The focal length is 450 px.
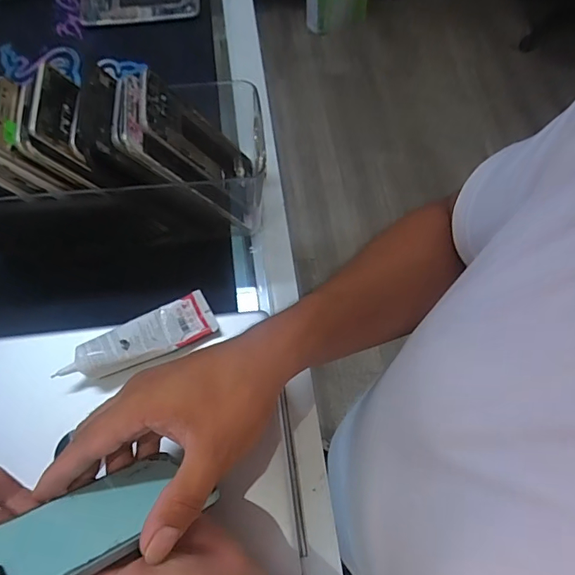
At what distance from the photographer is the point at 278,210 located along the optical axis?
0.49 metres

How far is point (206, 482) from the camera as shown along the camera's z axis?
0.775 feet

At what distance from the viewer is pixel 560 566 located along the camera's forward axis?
6.68 inches

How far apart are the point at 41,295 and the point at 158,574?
1.023ft

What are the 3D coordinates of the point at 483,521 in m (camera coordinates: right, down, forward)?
(0.094, 0.112, 0.206)

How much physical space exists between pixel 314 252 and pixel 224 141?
123.0 cm

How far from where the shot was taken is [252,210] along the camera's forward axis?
457 mm

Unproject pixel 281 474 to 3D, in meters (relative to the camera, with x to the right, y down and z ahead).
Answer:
(-0.005, 0.147, 0.340)

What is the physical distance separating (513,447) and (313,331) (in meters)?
0.14

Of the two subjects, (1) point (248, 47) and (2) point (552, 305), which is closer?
(2) point (552, 305)

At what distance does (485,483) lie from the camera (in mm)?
209

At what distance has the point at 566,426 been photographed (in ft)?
0.59

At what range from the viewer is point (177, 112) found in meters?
0.41

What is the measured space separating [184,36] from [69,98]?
0.28m

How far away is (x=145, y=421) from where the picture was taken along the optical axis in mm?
254

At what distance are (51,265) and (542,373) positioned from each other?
410 mm

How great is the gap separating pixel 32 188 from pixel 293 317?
0.25 meters

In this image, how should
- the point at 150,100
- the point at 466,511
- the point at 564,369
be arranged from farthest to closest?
1. the point at 150,100
2. the point at 466,511
3. the point at 564,369

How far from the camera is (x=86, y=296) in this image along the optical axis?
1.474ft

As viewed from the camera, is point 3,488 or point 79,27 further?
point 79,27

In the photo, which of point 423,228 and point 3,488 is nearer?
point 3,488

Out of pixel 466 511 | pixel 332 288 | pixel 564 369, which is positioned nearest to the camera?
pixel 564 369

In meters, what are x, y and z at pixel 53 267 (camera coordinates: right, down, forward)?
(-0.221, -0.017, 0.429)
